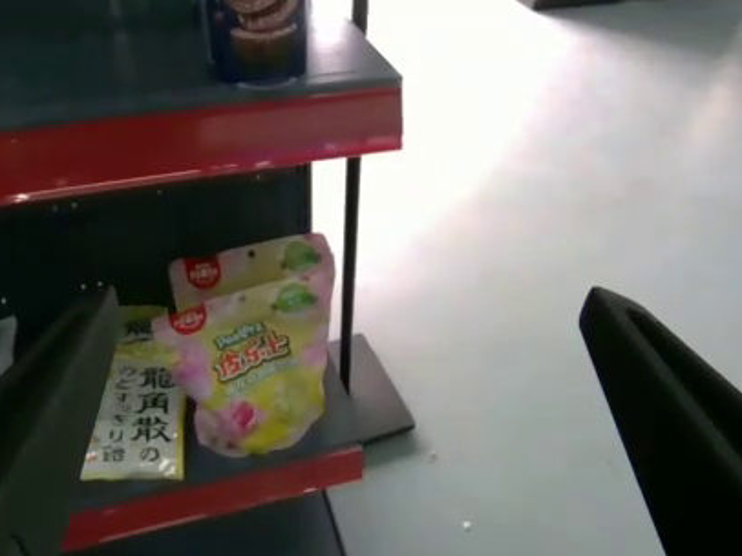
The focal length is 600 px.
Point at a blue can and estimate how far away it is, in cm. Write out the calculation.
Position in the image: (256, 28)
Opposite edges: (207, 42), (306, 42)
Size in pixels = 306 − 207 = 99 px
Real size ≈ 6.0 cm
Distance = focal length × real size / size in pixels = 600 × 6.0 / 99 = 36.4 cm
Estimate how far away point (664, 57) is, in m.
2.92
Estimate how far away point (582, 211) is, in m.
2.02
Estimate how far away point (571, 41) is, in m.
3.02
